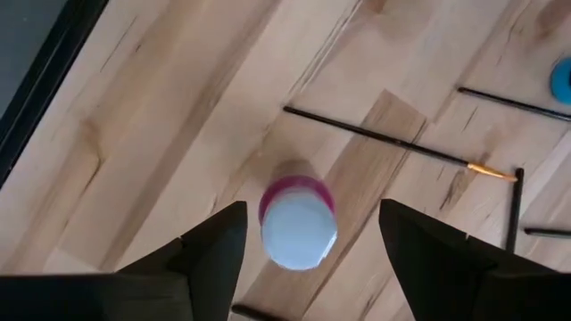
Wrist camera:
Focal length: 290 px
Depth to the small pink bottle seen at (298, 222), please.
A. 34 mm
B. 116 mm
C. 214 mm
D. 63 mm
B
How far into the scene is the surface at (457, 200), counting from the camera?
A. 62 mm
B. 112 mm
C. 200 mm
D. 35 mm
C
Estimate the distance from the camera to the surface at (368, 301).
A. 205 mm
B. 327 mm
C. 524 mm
A
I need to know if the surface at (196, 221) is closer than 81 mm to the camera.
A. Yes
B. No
B
